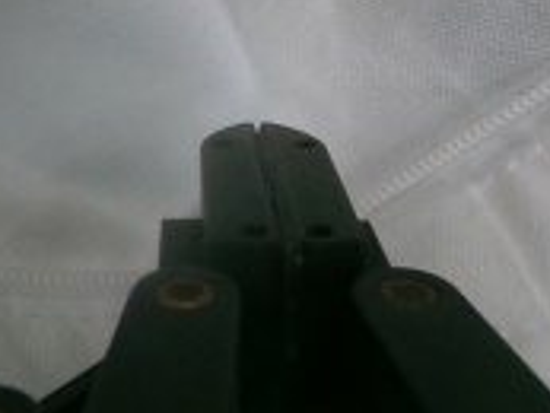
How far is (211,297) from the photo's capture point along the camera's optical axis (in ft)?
0.236

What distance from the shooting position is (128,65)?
12.7 cm

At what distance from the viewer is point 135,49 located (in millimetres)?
126

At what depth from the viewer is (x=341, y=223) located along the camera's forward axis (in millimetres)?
82

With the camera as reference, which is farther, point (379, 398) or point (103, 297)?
point (103, 297)

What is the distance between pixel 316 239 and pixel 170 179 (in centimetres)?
5.9

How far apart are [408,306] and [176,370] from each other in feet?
0.083

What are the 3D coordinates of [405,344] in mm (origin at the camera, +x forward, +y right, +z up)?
(68, 12, -13)

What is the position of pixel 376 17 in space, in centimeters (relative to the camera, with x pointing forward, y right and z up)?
(13.8, 2.0, 3.8)

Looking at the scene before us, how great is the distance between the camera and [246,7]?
12.9 centimetres

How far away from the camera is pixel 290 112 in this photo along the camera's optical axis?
0.135 meters

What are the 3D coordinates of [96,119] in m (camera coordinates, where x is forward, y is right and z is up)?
(0.131, -0.035, 0.017)

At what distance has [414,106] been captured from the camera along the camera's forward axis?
0.126 m

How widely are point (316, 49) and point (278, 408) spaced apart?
0.233ft

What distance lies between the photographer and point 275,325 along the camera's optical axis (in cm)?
8.2

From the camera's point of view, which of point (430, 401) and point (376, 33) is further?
point (376, 33)

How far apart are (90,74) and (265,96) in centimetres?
3.4

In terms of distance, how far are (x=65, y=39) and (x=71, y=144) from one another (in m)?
0.021

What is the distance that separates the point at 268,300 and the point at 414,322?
0.058ft

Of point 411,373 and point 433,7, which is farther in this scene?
point 433,7

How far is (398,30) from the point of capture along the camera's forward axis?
5.44 inches
